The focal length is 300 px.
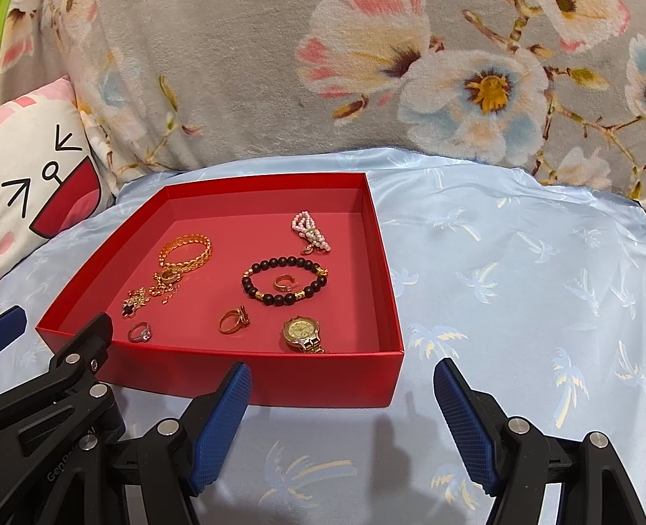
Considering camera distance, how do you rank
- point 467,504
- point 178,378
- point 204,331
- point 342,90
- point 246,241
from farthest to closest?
point 342,90 > point 246,241 > point 204,331 > point 178,378 > point 467,504

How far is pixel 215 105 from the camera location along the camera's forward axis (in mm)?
409

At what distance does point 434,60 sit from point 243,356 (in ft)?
1.321

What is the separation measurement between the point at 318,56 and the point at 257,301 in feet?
1.089

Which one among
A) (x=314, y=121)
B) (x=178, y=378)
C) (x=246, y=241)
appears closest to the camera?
(x=178, y=378)

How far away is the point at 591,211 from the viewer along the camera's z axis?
0.991ft

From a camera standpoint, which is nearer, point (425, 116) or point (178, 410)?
point (178, 410)

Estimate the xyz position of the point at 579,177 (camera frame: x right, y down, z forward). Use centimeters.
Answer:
(41.8, -15.4, 35.5)

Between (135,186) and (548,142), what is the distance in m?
0.718

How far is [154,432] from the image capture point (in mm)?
63

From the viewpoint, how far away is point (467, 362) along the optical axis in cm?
17.1

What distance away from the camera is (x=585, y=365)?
0.146m

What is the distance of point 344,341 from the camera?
19.3 centimetres

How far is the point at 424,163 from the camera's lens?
403 mm

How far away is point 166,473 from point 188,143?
51.7 centimetres

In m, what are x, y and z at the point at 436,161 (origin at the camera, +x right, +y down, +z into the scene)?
(0.164, -0.151, 0.405)

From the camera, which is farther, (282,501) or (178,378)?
(178,378)

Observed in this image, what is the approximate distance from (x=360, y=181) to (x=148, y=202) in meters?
0.239

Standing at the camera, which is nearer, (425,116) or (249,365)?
(249,365)

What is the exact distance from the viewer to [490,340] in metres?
0.183

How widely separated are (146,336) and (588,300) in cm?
36.8

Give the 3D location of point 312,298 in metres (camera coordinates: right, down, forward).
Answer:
(-0.008, 0.027, 0.228)

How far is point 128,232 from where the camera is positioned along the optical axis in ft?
0.861
